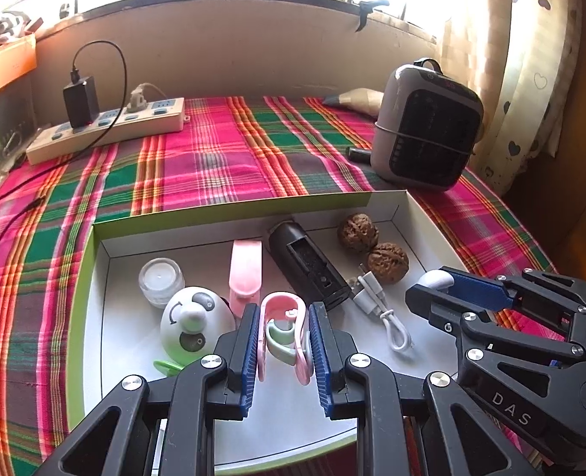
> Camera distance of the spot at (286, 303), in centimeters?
12.1 cm
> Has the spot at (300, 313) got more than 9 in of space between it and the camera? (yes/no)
No
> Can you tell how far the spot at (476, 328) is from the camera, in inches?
3.7 in
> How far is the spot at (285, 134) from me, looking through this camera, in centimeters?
32.6 cm
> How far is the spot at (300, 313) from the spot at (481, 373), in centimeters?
8.2 cm
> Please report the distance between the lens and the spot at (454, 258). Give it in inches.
6.4 in
